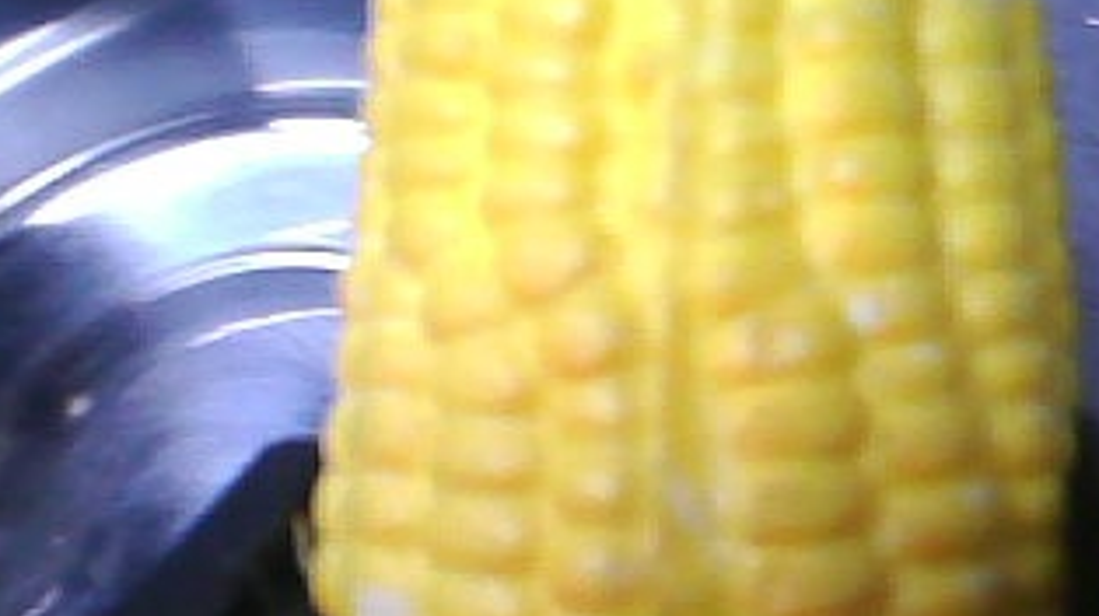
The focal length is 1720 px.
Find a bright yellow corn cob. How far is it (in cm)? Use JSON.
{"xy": [705, 439], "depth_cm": 8.0}
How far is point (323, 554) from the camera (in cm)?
8.9
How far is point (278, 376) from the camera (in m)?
0.356
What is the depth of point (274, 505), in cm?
9.1
